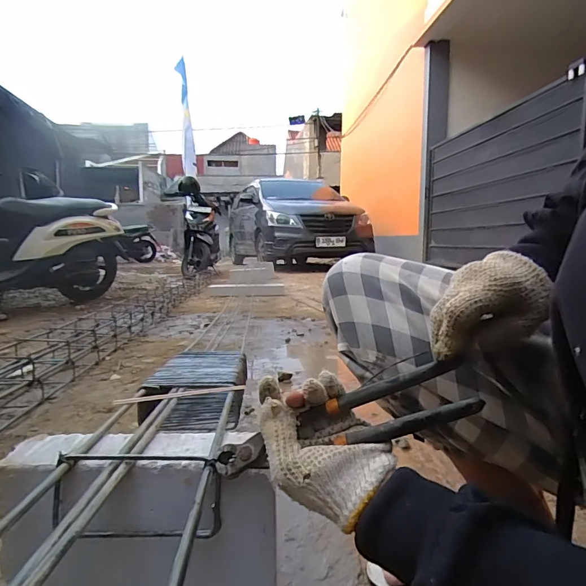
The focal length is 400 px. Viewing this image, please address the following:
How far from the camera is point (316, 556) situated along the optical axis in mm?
515

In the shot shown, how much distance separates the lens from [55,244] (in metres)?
2.499

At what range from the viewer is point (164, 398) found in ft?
1.761

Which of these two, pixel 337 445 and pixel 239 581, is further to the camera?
pixel 239 581

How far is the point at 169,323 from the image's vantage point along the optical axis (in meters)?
2.101

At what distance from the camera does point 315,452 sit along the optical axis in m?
0.318

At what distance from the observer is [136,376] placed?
3.977ft

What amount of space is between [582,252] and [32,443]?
48.9 cm

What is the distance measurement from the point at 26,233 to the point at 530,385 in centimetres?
275.9

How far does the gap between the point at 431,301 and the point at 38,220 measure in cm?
272.2

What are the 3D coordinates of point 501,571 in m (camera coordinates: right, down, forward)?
(0.118, 0.158, 0.230)

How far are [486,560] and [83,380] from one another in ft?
3.943

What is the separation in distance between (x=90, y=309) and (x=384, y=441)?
2743 millimetres

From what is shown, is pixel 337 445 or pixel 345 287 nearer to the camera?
pixel 337 445

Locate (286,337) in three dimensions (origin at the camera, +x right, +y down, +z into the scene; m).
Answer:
(-0.028, 0.194, 1.746)

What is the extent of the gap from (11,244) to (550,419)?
8.945ft

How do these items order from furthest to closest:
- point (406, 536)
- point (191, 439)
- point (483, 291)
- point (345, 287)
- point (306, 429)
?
1. point (345, 287)
2. point (191, 439)
3. point (306, 429)
4. point (483, 291)
5. point (406, 536)

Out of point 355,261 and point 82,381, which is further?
point 82,381

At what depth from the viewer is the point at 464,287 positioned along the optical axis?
0.341 meters

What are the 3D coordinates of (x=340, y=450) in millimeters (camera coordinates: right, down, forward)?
(37, 124, 317)

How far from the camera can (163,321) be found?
214.2 cm

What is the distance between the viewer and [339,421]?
36.1cm

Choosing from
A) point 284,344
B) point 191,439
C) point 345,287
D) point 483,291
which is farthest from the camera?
point 284,344
